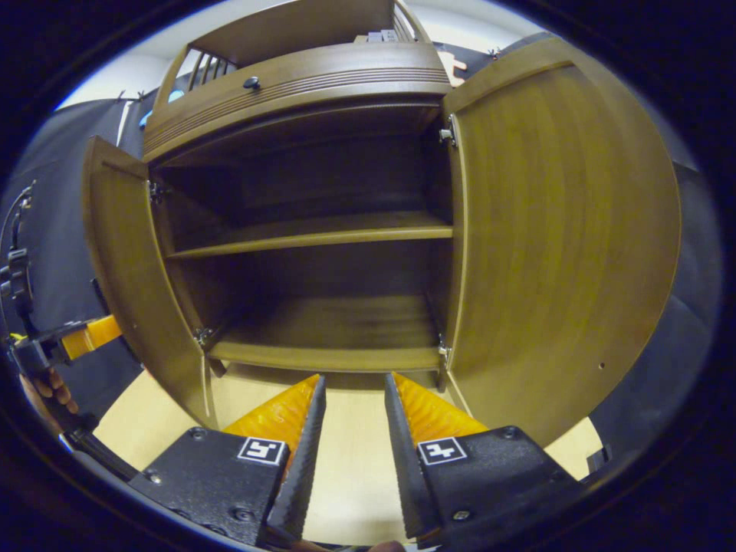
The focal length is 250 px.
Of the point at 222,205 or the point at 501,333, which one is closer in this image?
the point at 501,333

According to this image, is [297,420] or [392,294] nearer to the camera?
[297,420]

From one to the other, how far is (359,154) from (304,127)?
199 mm

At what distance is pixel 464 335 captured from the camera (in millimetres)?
346

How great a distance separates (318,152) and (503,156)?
46.3 centimetres

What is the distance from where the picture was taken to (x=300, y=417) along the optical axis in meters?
0.091

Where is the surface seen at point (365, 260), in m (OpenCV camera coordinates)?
(-0.007, -0.049, 0.678)

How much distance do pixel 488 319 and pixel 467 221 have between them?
14.7 centimetres

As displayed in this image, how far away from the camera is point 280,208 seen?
23.27 inches

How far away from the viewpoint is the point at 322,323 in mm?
622

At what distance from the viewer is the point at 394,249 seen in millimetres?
654

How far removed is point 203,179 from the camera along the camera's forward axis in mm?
444

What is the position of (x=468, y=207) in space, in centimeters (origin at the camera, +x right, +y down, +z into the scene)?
(13.3, -10.2, 29.2)

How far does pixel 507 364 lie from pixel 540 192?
0.650 ft

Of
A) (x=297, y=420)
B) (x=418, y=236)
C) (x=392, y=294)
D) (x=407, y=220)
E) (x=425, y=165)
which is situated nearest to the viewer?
(x=297, y=420)

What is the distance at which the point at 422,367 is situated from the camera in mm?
453

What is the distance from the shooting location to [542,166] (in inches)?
5.37

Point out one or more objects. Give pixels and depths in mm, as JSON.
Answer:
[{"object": "brown shoe cabinet", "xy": [321, 230], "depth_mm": 379}]
